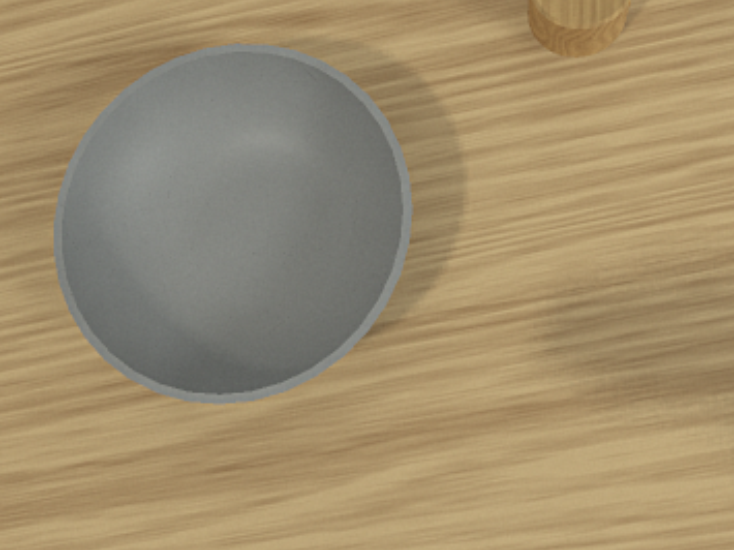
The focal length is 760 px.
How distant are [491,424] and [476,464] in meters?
0.014

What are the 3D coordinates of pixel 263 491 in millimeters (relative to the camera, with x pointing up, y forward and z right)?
(-76, 270, -36)

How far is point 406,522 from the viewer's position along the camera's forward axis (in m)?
0.259

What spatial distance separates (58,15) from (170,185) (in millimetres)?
96

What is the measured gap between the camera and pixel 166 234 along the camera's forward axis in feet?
0.952

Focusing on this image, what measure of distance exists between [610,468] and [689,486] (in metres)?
0.026

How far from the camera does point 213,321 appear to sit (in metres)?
0.280

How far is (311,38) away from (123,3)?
8.2 cm

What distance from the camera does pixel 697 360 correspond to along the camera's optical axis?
252mm

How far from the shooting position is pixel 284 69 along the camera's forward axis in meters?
0.270

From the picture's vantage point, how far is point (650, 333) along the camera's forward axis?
25.6 centimetres

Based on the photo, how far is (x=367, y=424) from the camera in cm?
26.8

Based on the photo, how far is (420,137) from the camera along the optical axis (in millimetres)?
285

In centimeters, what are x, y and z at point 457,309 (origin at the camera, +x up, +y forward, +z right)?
(-1.2, 27.0, 3.2)
